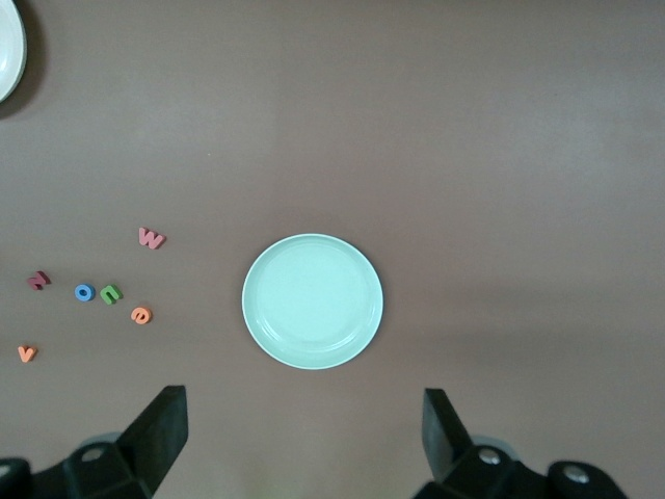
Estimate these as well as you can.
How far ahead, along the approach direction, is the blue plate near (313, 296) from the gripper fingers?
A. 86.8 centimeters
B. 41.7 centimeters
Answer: B
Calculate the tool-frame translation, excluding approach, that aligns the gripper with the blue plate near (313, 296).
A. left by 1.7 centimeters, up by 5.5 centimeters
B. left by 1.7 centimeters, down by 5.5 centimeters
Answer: B
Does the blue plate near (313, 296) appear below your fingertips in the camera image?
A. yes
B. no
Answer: B
